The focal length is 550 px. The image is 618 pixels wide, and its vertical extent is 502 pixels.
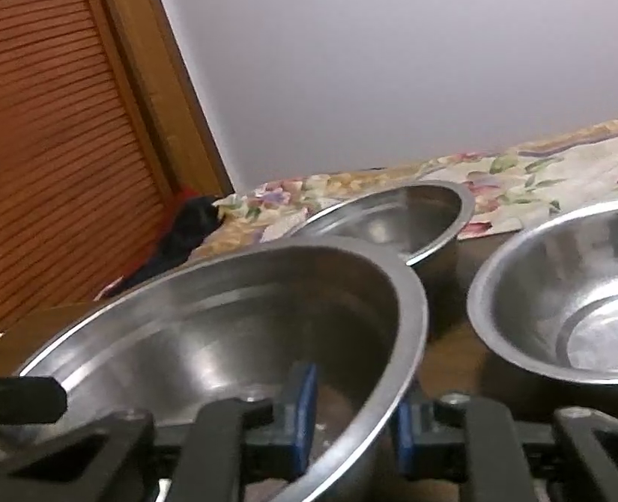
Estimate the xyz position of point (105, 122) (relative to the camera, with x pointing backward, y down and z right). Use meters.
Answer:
(-1.333, -0.326, -0.527)

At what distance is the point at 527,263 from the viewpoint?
9.59 inches

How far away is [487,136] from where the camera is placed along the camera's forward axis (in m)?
2.06

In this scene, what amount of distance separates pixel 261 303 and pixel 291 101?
2205 millimetres

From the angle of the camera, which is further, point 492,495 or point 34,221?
point 34,221

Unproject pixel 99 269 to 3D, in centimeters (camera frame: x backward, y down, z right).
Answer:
(-126.6, 4.6, -50.4)

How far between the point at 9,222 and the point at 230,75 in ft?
5.03

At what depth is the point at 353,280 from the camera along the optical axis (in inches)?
7.24

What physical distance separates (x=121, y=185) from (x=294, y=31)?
1163mm

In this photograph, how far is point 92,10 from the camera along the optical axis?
1301mm

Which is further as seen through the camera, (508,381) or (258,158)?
(258,158)

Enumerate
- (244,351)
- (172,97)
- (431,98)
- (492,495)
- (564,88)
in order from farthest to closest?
1. (172,97)
2. (431,98)
3. (564,88)
4. (244,351)
5. (492,495)

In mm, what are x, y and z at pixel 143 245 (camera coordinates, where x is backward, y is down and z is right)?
(-1410, -13, -434)

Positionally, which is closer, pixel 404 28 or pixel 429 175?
pixel 429 175

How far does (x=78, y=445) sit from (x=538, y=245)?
0.735 feet

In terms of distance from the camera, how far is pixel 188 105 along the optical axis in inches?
94.61

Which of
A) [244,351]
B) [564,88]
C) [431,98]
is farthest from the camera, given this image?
[431,98]

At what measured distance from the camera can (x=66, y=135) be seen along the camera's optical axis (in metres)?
1.22

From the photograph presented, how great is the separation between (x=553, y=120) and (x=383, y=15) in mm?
773

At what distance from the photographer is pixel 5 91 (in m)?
1.07

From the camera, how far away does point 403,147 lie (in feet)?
7.30

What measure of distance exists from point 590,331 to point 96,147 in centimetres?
129.5

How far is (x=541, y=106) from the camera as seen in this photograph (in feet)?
6.30
